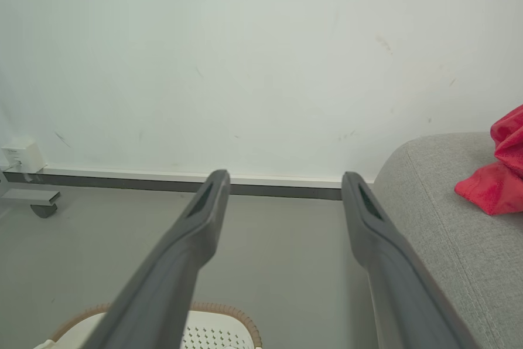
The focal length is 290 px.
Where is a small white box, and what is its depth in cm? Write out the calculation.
Location: (20, 151)
Edge pixels: (15, 139), (33, 172)
Apparent size = √((33 − 15)² + (172 − 139)²) = 38 px
Real size ≈ 11.0 cm
Distance = focal length × real size ÷ apparent size = 290 × 11.0 ÷ 38 = 83.9 cm
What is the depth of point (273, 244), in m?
0.707
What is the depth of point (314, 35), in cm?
61.4
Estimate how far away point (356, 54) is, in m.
0.623
